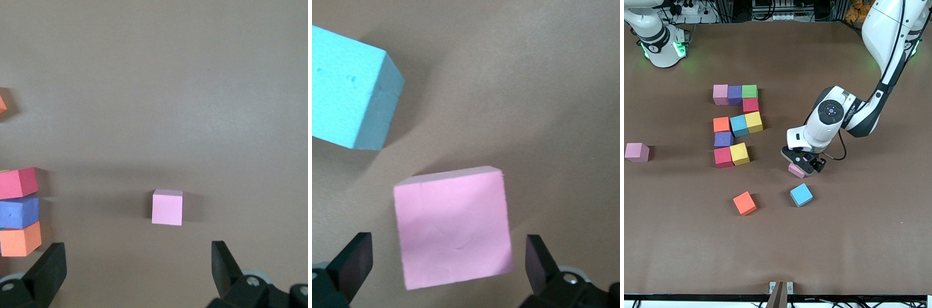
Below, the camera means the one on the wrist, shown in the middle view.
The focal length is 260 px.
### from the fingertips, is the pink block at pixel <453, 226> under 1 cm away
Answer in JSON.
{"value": false}

